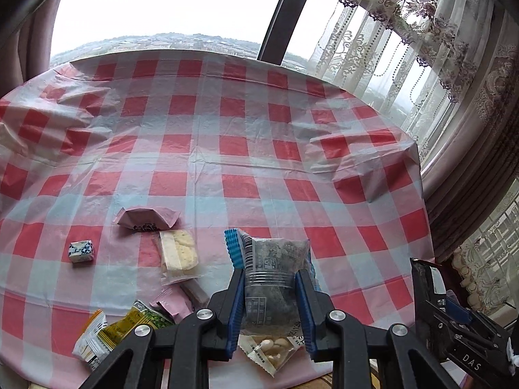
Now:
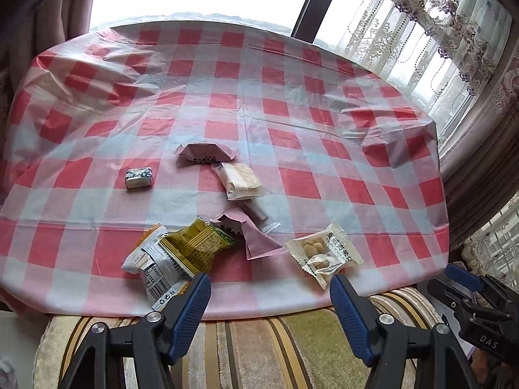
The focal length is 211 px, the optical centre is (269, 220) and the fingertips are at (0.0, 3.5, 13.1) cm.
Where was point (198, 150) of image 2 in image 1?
[137, 217]
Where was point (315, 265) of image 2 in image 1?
[264, 351]
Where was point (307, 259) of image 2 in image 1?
[255, 344]
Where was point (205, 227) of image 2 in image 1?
[140, 317]
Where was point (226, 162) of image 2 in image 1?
[165, 231]
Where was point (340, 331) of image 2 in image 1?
out of view
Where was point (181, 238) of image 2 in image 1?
[116, 333]
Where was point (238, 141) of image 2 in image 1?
[184, 197]
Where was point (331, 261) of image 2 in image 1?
[283, 345]
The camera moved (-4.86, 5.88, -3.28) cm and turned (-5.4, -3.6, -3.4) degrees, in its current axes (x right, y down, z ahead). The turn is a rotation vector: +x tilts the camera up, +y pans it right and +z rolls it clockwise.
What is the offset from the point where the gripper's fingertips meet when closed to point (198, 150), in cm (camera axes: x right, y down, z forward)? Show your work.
Match in image 1: (137, 217)
Lens distortion: too large to triangulate
Depth by eye ≈ 25.6 cm
Right of the camera ≈ -9.4 cm
Down from the camera ≈ -9.3 cm
Offset = (right, down, depth) - fingertips = (-9.4, -9.3, 25.6) - (0.0, 3.5, 13.1) = (-9.4, -12.8, 12.5) cm
Between the fingers? no
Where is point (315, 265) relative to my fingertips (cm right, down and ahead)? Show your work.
Match in image 1: (264, 351)
Lens distortion: too large to triangulate
Depth by eye ≈ 21.6 cm
Right of the camera ≈ 4.9 cm
Down from the camera ≈ 4.7 cm
Offset = (right, down, depth) - fingertips = (4.9, 4.7, 21.6) - (0.0, 3.5, 13.1) = (4.9, 1.2, 8.5) cm
Between the fingers? no
